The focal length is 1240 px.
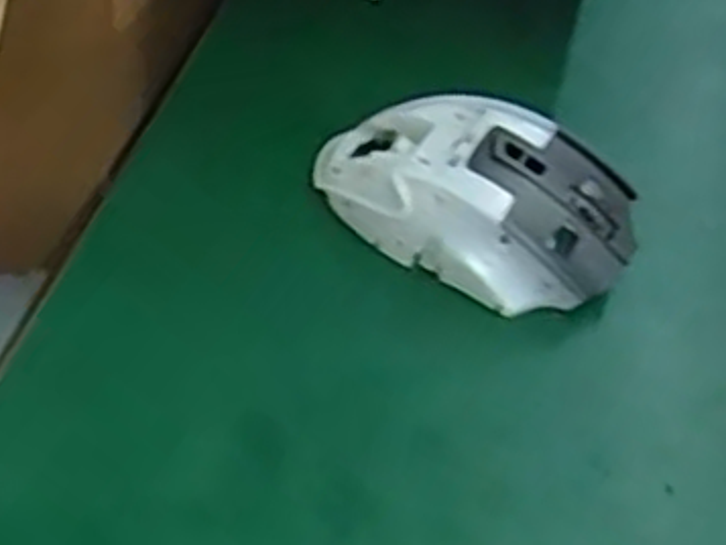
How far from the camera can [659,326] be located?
1.423 ft

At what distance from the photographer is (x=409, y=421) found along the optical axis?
1.295 ft

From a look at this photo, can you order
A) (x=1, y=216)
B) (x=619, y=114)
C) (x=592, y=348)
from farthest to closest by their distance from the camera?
(x=1, y=216) → (x=619, y=114) → (x=592, y=348)

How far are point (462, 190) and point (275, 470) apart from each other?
116mm

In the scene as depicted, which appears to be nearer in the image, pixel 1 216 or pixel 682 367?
pixel 682 367

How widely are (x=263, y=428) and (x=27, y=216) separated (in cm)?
29.0

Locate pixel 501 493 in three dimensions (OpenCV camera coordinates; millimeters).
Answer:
(42, 67, 379)

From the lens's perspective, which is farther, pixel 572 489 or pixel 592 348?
pixel 592 348

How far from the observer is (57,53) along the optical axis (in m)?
0.583

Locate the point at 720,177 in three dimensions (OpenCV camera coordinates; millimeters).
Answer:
(138, -37, 480)

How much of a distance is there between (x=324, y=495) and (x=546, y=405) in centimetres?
8.2

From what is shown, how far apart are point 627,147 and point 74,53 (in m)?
0.261

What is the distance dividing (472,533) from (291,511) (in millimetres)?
54

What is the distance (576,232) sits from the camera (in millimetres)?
425

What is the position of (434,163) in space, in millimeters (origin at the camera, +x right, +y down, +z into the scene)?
(25, -38, 429)

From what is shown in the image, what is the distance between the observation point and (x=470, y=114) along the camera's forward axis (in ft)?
1.455

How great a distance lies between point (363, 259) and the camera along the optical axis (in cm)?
44.4

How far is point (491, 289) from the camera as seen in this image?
1.388ft

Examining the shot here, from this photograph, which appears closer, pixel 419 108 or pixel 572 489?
pixel 572 489

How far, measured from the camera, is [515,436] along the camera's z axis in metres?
0.395

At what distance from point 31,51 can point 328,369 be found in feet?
0.885

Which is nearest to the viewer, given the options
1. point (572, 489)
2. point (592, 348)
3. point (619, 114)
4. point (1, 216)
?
point (572, 489)

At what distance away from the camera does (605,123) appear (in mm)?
494
